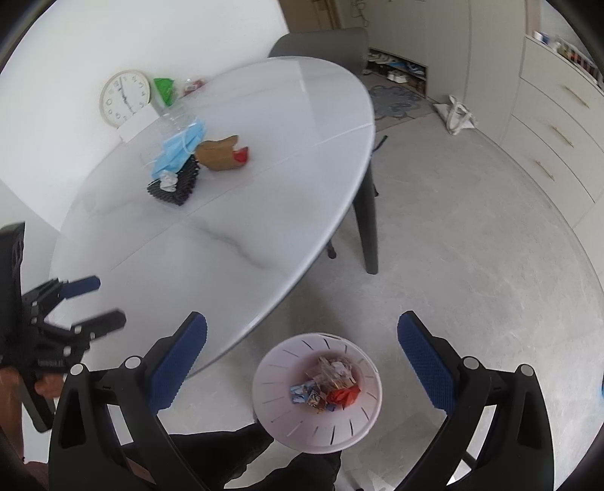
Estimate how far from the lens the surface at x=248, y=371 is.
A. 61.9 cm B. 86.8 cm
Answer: B
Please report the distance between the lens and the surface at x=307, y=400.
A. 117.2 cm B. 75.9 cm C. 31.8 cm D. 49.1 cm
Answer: D
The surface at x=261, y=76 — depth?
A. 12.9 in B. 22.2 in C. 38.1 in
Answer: B
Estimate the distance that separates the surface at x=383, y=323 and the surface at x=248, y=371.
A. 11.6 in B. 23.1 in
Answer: B
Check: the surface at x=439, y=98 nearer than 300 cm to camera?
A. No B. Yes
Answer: B
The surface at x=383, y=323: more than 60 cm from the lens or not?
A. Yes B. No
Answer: A
